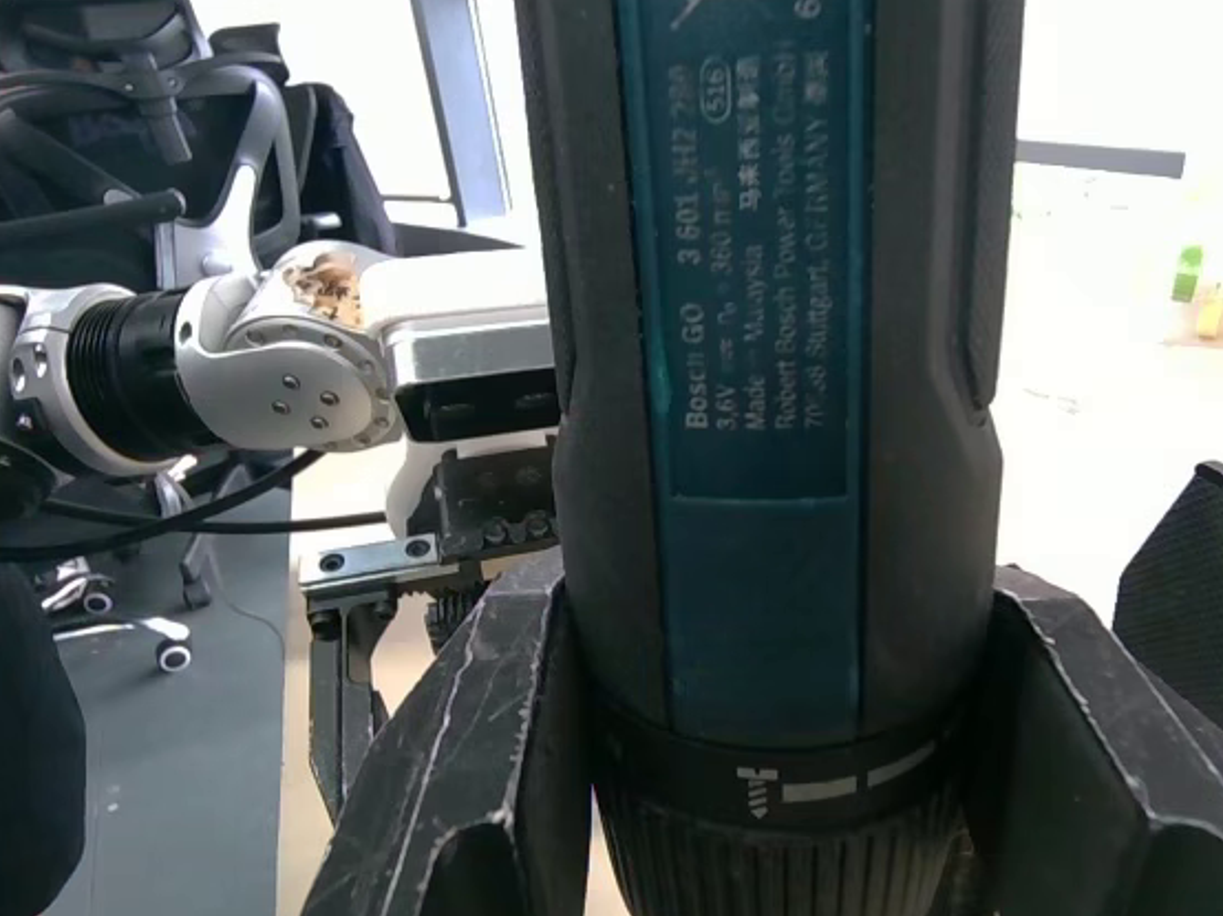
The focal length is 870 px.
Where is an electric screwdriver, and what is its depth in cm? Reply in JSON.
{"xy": [775, 131], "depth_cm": 5.7}
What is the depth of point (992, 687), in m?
0.075
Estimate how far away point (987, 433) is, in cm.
6.5
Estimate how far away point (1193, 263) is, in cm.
49.7
